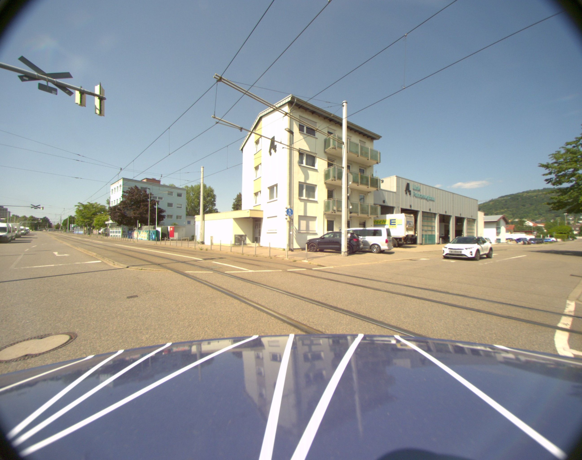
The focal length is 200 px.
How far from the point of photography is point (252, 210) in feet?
71.5

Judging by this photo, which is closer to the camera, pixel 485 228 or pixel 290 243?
pixel 290 243

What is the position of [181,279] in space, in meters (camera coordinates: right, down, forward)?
(-3.84, 1.65, 7.08)

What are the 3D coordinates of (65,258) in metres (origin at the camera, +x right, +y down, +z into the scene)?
(-14.64, 1.69, 13.22)

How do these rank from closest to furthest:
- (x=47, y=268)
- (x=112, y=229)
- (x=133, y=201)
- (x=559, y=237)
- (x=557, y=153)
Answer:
(x=47, y=268) < (x=557, y=153) < (x=133, y=201) < (x=112, y=229) < (x=559, y=237)

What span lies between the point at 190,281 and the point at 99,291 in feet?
7.62

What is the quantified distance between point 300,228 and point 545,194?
2268 centimetres

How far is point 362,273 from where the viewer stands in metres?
8.66

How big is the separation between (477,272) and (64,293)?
1497cm

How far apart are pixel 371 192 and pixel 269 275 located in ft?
57.4

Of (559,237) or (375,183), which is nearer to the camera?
(375,183)

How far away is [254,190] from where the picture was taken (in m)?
21.7

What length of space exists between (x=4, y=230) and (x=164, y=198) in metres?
31.1

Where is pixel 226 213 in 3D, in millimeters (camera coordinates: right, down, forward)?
(-6775, -1927, 21058)

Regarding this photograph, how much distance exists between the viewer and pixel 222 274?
26.0ft

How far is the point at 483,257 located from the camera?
13.1m

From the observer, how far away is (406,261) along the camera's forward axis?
12.9 meters

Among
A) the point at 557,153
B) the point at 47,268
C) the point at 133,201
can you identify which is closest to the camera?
the point at 47,268

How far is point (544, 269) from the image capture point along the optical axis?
1025cm

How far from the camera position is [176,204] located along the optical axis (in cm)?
5868

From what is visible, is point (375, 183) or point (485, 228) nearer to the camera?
point (375, 183)

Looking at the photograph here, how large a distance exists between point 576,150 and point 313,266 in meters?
24.9

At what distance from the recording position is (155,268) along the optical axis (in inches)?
355
